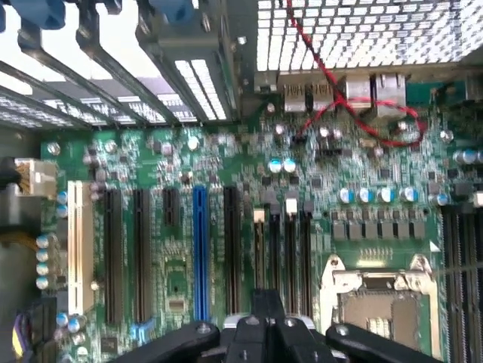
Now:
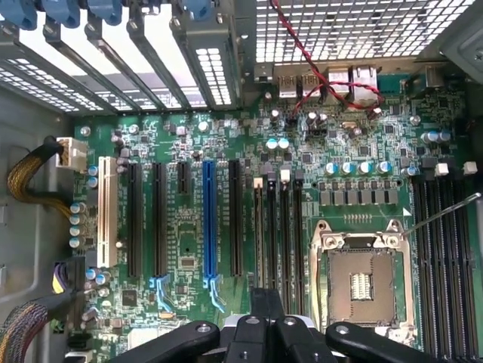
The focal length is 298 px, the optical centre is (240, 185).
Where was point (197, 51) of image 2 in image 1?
[176, 62]
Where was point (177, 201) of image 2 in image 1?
[163, 233]
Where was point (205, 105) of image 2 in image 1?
[195, 119]
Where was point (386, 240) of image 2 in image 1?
[410, 281]
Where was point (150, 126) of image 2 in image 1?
[130, 144]
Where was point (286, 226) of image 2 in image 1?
[292, 262]
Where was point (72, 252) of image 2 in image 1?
[41, 292]
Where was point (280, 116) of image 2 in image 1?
[285, 132]
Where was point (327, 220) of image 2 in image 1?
[340, 256]
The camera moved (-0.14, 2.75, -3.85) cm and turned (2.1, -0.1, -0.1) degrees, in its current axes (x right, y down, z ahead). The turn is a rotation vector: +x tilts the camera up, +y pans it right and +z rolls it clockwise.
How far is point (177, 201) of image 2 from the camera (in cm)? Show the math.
In image 1: (163, 233)
Lens distortion: small
Corrected for the turn = (163, 233) rotated by (-2.1, 0.1, 0.1) degrees = (163, 244)
Parallax in y = 244 - 201 = 43 px
Pixels from centre = 244 - 185 = 59 px
Depth = (focal length * move down - pixels from centre * move ahead) / parallax = (298 * 2.75 - 59 * (-3.85)) / 43 = (819.5 - (-227.15)) / 43 = 1046.65 / 43 = 24.3 cm
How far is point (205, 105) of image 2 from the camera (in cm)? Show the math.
In image 1: (195, 119)
Lens distortion: small
Corrected for the turn = (195, 119) rotated by (-2.1, 0.1, 0.1) degrees = (196, 130)
Parallax in y = 130 - 105 = 25 px
Pixels from centre = 130 - 185 = -55 px
Depth = (focal length * move down - pixels from centre * move ahead) / parallax = (298 * 2.75 - (-55) * (-3.85)) / 25 = (819.5 - 211.75) / 25 = 607.75 / 25 = 24.3 cm
